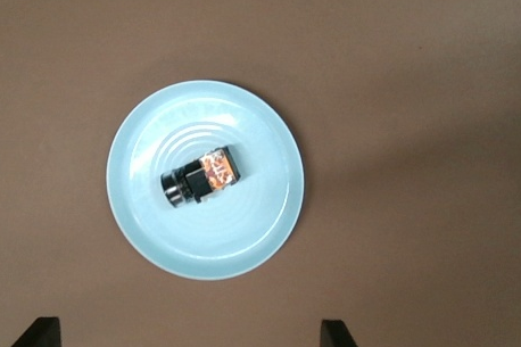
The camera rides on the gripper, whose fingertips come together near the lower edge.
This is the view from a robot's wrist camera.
Counting only the direction the gripper points, the light blue plate at pixel <216, 239> is ahead of the jaw tips by 26 centimetres.
